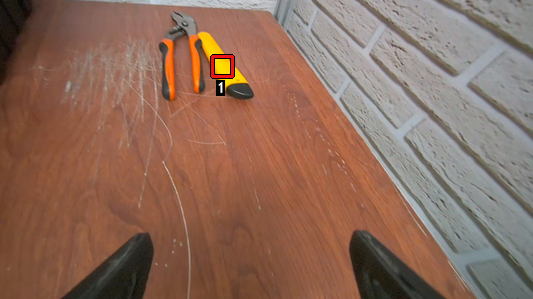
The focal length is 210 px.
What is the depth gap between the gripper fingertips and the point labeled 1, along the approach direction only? 24.0 cm.
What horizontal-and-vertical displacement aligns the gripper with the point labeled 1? Left 4.9 cm and up 2.6 cm.
